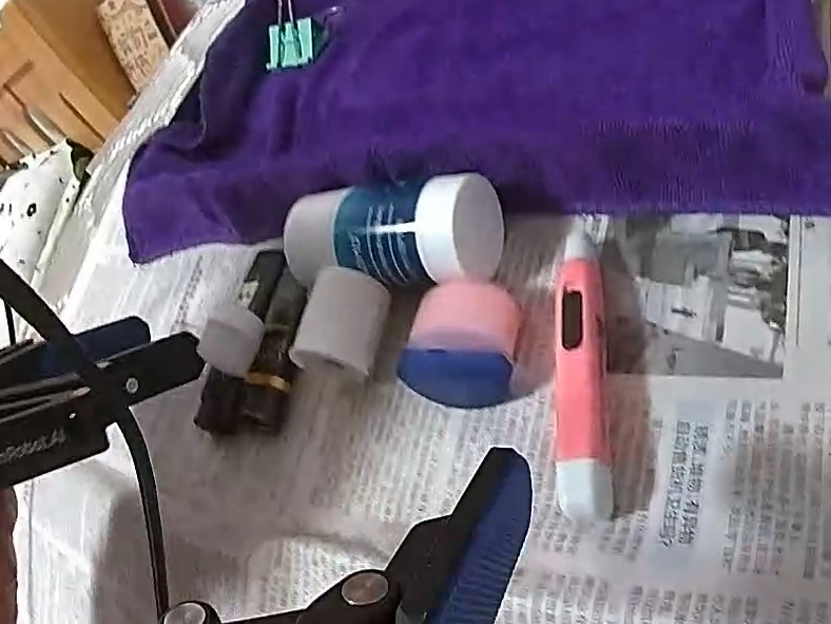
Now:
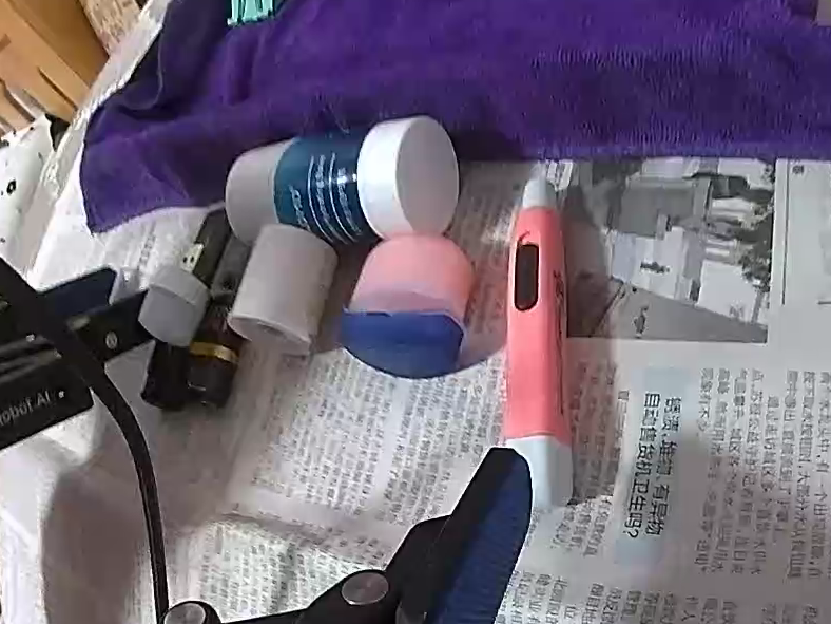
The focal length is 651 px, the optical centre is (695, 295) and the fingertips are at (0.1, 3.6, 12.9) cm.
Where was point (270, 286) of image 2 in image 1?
[330, 323]
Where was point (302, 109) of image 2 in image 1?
[355, 160]
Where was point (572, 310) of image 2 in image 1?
[611, 349]
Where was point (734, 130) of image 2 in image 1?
[753, 190]
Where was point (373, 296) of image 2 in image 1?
[431, 334]
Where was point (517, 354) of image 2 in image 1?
[564, 388]
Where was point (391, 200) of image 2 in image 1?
[447, 249]
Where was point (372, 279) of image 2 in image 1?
[429, 319]
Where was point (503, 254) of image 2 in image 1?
[548, 300]
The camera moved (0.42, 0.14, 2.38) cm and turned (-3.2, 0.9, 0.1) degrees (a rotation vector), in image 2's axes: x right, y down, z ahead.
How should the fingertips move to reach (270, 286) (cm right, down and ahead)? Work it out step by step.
In image 1: (330, 323)
Lens distortion: too large to triangulate
Estimated depth ≈ 15.9 cm
Right of the camera ≈ -12.3 cm
Down from the camera ≈ -0.3 cm
Offset = (right, down, depth) - fingertips = (-12.3, -0.3, 15.9) - (0.1, 3.6, 12.9) = (-12.4, -3.9, 3.0) cm
If I closed now, would that point be between the fingertips? no
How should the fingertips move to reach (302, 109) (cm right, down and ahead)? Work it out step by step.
In image 1: (355, 160)
Lens distortion: too large to triangulate
Estimated depth ≈ 17.6 cm
Right of the camera ≈ -12.7 cm
Down from the camera ≈ -6.0 cm
Offset = (right, down, depth) - fingertips = (-12.7, -6.0, 17.6) - (0.1, 3.6, 12.9) = (-12.8, -9.6, 4.7) cm
If I closed now, would that point be between the fingertips? no
